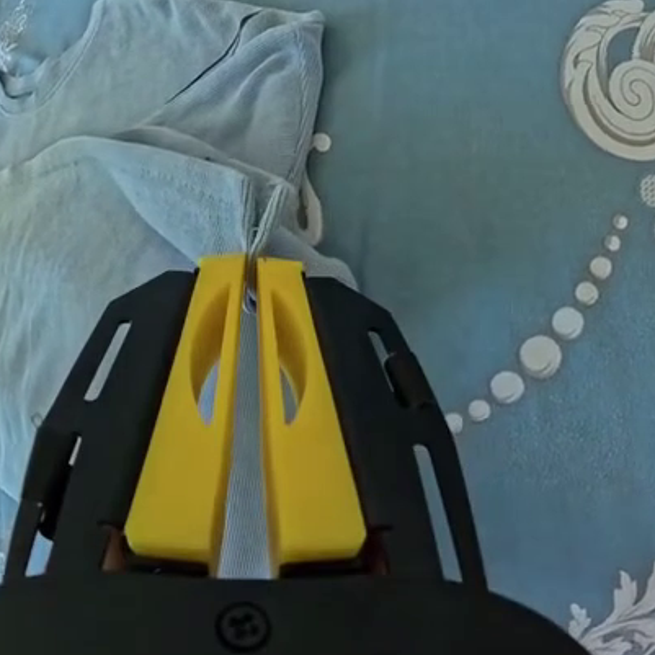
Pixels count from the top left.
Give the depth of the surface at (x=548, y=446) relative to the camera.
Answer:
24.5 centimetres
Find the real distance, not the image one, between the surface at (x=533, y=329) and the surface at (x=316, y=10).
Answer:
28.4 centimetres
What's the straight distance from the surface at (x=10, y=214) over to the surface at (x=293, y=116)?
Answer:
34.5 centimetres
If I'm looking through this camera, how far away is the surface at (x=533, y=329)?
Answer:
25.3 centimetres
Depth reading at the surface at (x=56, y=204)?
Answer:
38.6 centimetres
